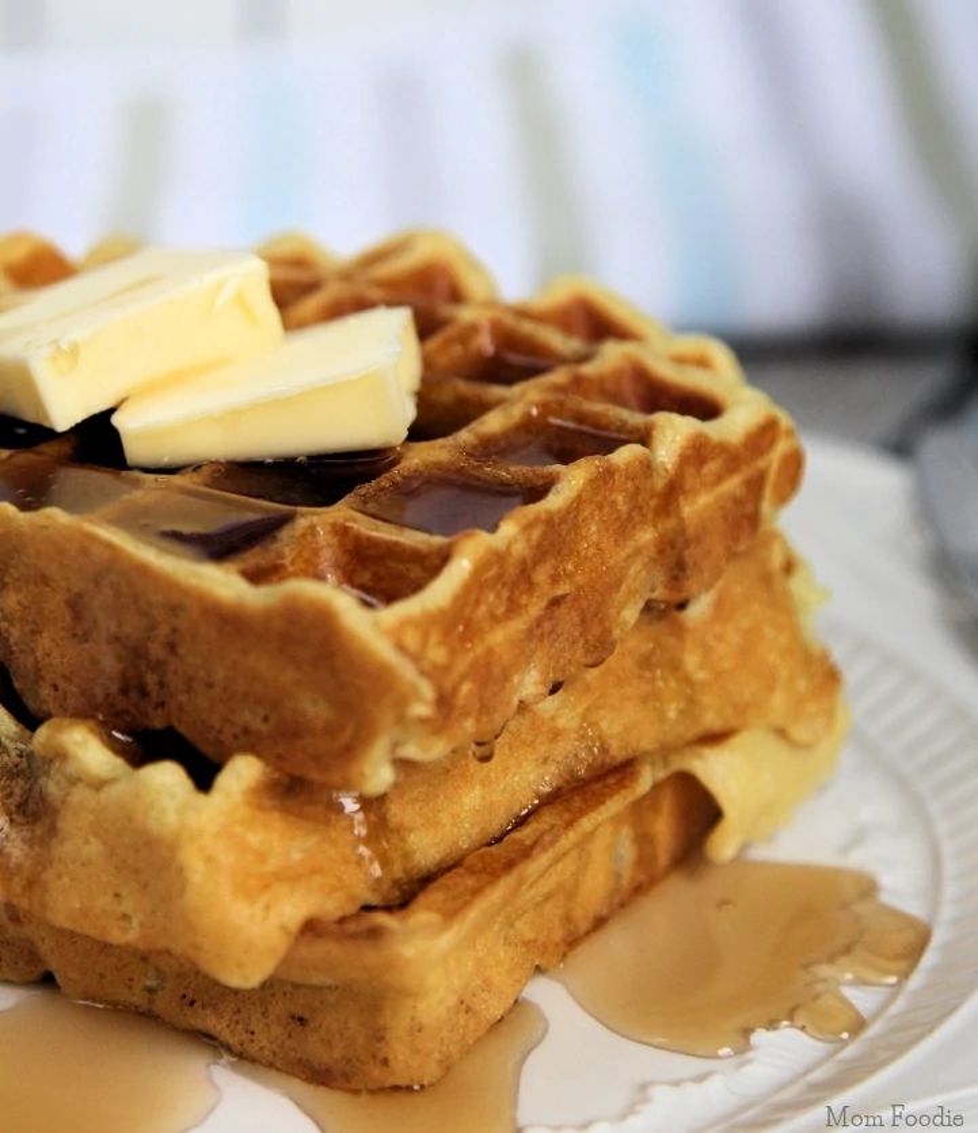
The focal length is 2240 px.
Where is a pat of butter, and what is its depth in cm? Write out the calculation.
Pixel: (286, 399)
Opposite edges: (124, 443), (419, 361)
Apparent span = √((419 - 124)² + (443 - 361)²) = 306 px
True span ≈ 3.3 cm
Depth = focal length × true span / apparent span = 2240 × 3.3 / 306 = 24.2 cm
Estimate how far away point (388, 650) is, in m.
0.208
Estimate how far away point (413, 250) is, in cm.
31.0
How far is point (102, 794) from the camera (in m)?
0.220
